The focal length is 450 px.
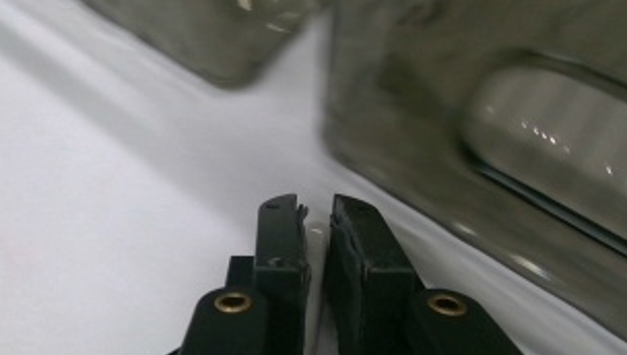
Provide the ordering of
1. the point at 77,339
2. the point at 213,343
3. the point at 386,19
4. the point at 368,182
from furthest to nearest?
1. the point at 368,182
2. the point at 77,339
3. the point at 386,19
4. the point at 213,343

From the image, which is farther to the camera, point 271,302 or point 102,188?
point 102,188

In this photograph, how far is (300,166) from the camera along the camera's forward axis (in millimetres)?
123

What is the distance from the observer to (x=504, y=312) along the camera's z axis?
0.109 metres

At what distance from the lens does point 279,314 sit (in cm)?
7.1

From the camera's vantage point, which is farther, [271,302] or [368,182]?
[368,182]

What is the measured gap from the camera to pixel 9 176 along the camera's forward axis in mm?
118

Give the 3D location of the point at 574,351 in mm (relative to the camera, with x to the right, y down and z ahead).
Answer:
(59, 40, 106)

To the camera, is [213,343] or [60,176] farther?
[60,176]

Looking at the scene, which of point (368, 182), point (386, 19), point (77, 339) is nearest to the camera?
point (386, 19)

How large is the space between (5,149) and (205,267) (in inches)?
2.80

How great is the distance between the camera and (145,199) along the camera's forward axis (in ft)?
0.380

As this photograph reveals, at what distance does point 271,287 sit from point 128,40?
4.25 inches

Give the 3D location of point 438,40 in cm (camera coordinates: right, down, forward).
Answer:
(1.9, -2.1, 7.4)

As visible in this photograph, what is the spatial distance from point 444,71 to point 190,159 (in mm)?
72

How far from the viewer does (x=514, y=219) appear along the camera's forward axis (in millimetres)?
98

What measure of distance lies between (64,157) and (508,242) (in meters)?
0.117

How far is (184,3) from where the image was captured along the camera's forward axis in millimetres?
111

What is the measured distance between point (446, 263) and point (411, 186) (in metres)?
0.021

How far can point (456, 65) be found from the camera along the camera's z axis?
0.075 m

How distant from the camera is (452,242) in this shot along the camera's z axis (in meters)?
0.116

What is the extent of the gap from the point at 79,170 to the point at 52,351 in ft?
0.159

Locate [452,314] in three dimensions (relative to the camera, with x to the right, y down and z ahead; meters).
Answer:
(0.020, 0.020, 0.066)
